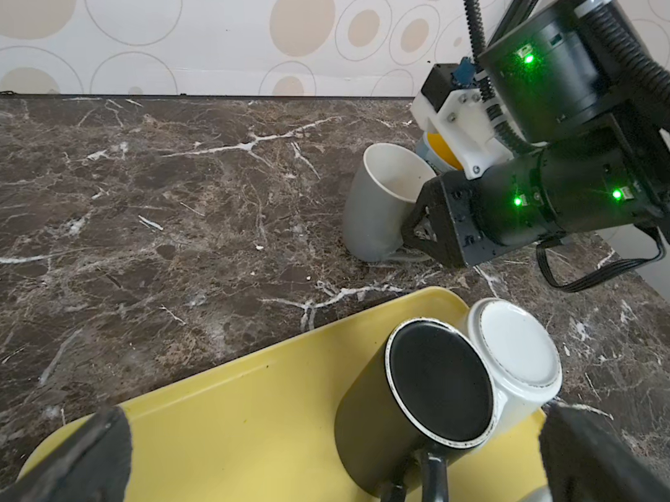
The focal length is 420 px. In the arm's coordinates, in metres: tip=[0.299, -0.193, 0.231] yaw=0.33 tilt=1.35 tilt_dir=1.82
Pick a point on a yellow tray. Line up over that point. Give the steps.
Yellow tray: pixel (242, 491)
Going straight down, the gripper lands: below the picture
Offset right in the picture ~ 0.010 m
Offset up in the picture ~ 0.054 m
Picture right, in the arm's axes = (cos(yaw), sin(yaw)) = (cos(0.33), sin(0.33)) = (0.946, 0.324)
Picture up, in the arm's axes = (-sin(yaw), cos(yaw)) = (-0.324, 0.946)
Move = offset right * picture right + offset up * picture up = 0.010 * (0.946, 0.324) + 0.054 * (-0.324, 0.946) = (-0.008, 0.054) m
Target = tip + move = (0.299, -0.193) + (-0.008, 0.054) = (0.291, -0.139) m
Distance to move = sqrt((-0.008)**2 + 0.054**2) = 0.055 m
Lined up to begin with (within 0.02 m)? 0.055 >= 0.02, so no
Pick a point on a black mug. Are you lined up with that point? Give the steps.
Black mug: pixel (415, 416)
Going straight down, the gripper lands: below the picture
Offset right in the picture ~ 0.091 m
Offset up in the picture ~ 0.068 m
Picture right, in the arm's axes = (cos(yaw), sin(yaw)) = (cos(0.33), sin(0.33)) = (0.946, 0.324)
Picture up, in the arm's axes = (-sin(yaw), cos(yaw)) = (-0.324, 0.946)
Move = offset right * picture right + offset up * picture up = 0.091 * (0.946, 0.324) + 0.068 * (-0.324, 0.946) = (0.064, 0.094) m
Target = tip + move = (0.299, -0.193) + (0.064, 0.094) = (0.363, -0.099) m
Distance to move = sqrt(0.064**2 + 0.094**2) = 0.114 m
Lined up (within 0.02 m)? 0.114 >= 0.02, so no
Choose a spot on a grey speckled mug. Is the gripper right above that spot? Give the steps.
Grey speckled mug: pixel (374, 191)
Going straight down, the gripper lands: below the picture
Offset right in the picture ~ 0.081 m
Offset up in the picture ~ 0.258 m
Picture right, in the arm's axes = (cos(yaw), sin(yaw)) = (cos(0.33), sin(0.33)) = (0.946, 0.324)
Picture up, in the arm's axes = (-sin(yaw), cos(yaw)) = (-0.324, 0.946)
Move = offset right * picture right + offset up * picture up = 0.081 * (0.946, 0.324) + 0.258 * (-0.324, 0.946) = (-0.007, 0.270) m
Target = tip + move = (0.299, -0.193) + (-0.007, 0.270) = (0.292, 0.077) m
Distance to move = sqrt((-0.007)**2 + 0.270**2) = 0.270 m
Lined up (within 0.02 m)? 0.270 >= 0.02, so no
